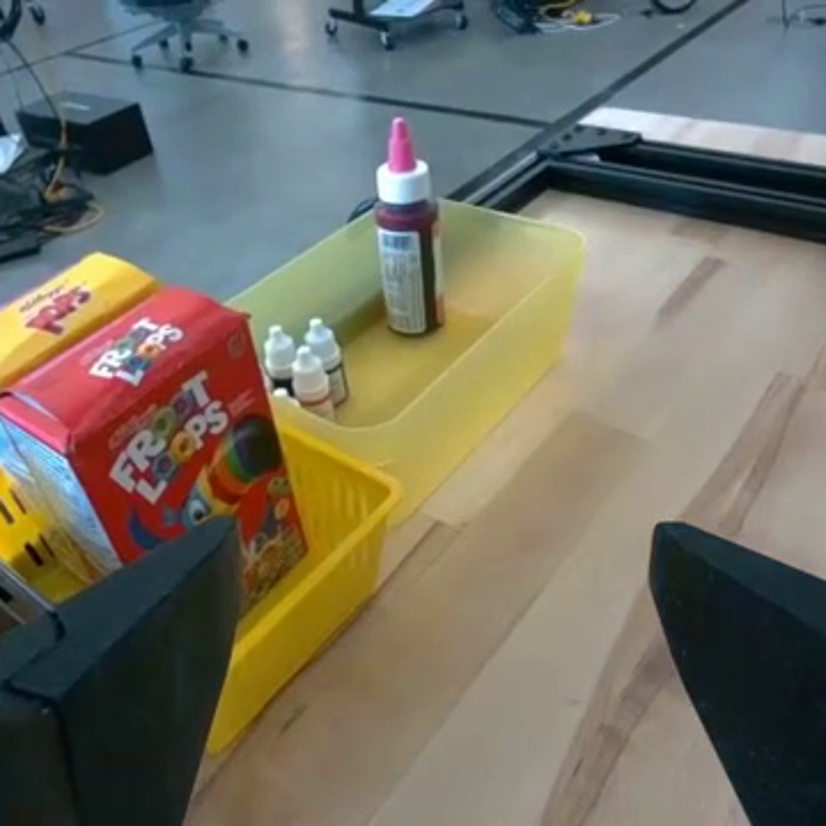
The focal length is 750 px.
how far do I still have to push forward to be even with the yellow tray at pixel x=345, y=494 16.3 centimetres
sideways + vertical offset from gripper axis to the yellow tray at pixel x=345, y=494 2.4 centimetres to the left, then 6.9 centimetres down
